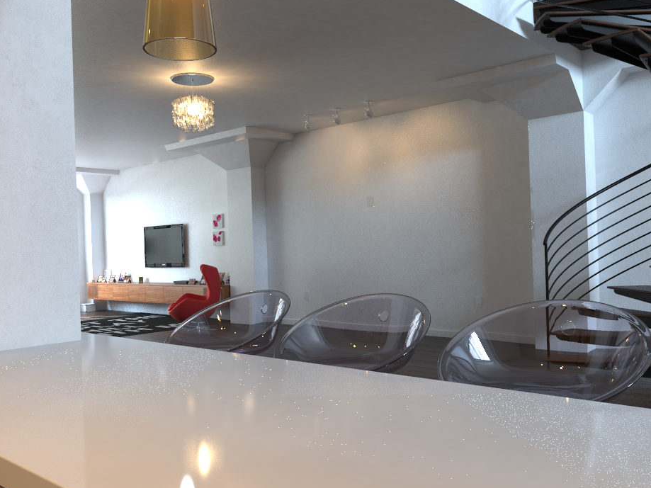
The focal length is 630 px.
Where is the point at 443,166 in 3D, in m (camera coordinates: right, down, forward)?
(1.51, -1.00, 8.09)

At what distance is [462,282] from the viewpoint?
26.0 ft

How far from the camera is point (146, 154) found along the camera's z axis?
36.9 feet

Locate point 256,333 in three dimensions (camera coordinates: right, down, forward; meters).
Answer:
(-0.29, 0.38, 2.63)

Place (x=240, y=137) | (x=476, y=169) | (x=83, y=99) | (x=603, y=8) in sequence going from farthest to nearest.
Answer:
1. (x=240, y=137)
2. (x=476, y=169)
3. (x=83, y=99)
4. (x=603, y=8)

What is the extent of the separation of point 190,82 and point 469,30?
2.91 metres

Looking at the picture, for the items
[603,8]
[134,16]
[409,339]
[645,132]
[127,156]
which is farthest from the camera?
[127,156]

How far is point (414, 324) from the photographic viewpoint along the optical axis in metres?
2.09

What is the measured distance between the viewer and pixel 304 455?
3.24 ft

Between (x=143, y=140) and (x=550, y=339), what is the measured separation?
29.7ft

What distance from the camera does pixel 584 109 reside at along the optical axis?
663 centimetres

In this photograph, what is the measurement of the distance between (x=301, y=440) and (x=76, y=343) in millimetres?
1555

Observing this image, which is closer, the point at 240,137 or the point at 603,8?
the point at 603,8

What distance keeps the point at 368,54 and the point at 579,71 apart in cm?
233

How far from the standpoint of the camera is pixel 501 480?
86 cm

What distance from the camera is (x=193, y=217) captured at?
11.6m

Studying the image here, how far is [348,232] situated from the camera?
360 inches

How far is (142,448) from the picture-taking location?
1040mm

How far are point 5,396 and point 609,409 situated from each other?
132cm

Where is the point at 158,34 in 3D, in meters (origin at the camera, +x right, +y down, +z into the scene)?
(-0.32, -0.41, 1.21)

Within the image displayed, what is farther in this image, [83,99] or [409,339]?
[83,99]

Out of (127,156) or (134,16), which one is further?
(127,156)

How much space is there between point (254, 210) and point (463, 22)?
5603mm
